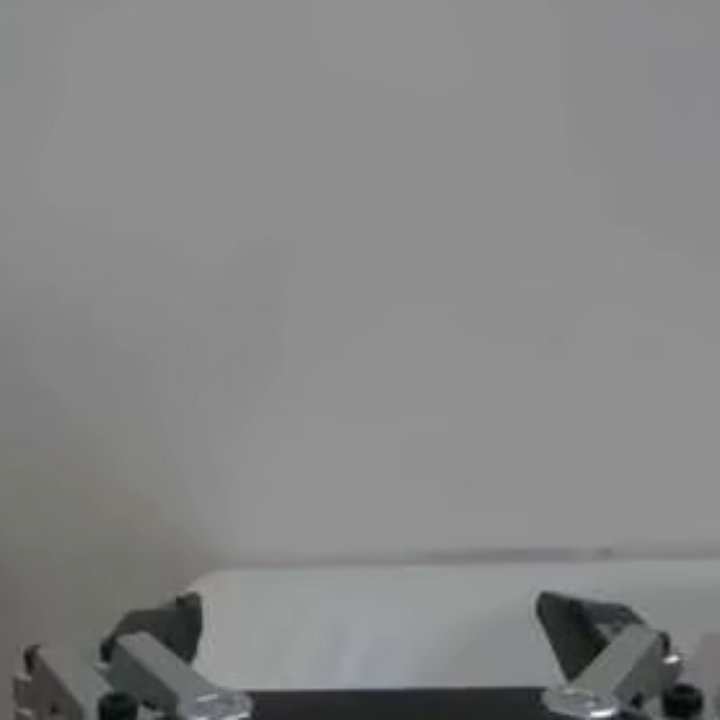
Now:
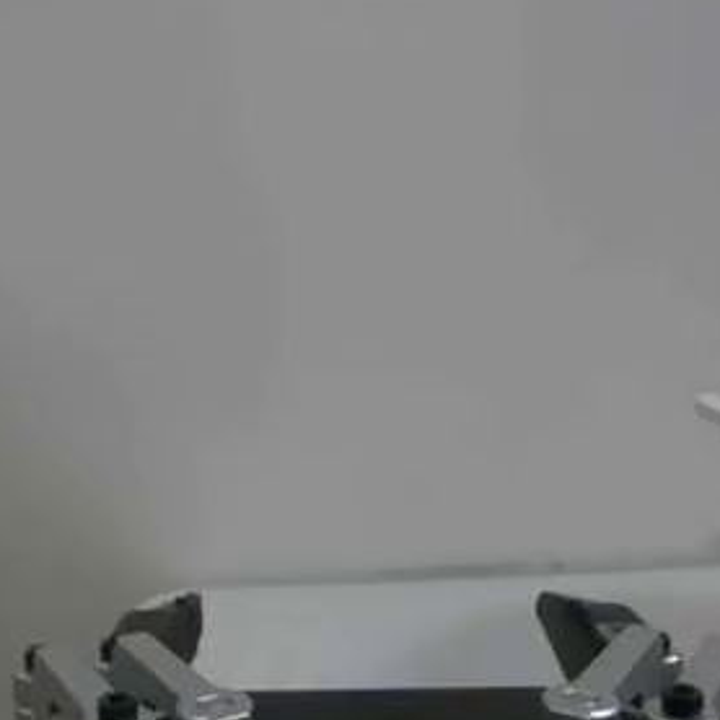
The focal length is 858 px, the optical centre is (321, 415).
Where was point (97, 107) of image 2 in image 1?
[155, 88]
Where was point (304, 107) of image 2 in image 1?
[361, 87]
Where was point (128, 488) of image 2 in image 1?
[179, 465]
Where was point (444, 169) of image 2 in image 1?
[501, 149]
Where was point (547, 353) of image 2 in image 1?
[603, 335]
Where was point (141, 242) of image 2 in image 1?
[196, 221]
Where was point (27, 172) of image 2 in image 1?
[86, 152]
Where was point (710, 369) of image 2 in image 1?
out of view
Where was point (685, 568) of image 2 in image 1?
out of view
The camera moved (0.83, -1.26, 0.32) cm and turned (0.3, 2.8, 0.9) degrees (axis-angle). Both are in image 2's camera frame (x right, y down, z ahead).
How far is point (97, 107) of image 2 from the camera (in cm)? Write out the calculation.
In image 1: (155, 88)
Lens distortion: small
Corrected for the turn = (155, 88) rotated by (-0.3, -2.8, -0.9) degrees = (106, 93)
Shift in y = 93 - 107 = -14 px
Pixels from centre = 93 - 415 = -322 px
Depth = (focal length · move down - pixels from centre · move ahead) / shift = (858 · (-1.26) - (-322) · 0.32) / (-14) = (-1081.08 - (-103.04)) / (-14) = -978.04 / (-14) = 69.9 cm
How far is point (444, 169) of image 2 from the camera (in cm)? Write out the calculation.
In image 1: (501, 149)
Lens distortion: small
Corrected for the turn = (501, 149) rotated by (-0.3, -2.8, -0.9) degrees = (453, 154)
Shift in y = 154 - 169 = -15 px
Pixels from centre = 154 - 415 = -261 px
Depth = (focal length · move down - pixels from centre · move ahead) / shift = (858 · (-1.26) - (-261) · 0.32) / (-15) = (-1081.08 - (-83.52)) / (-15) = -997.56 / (-15) = 66.5 cm
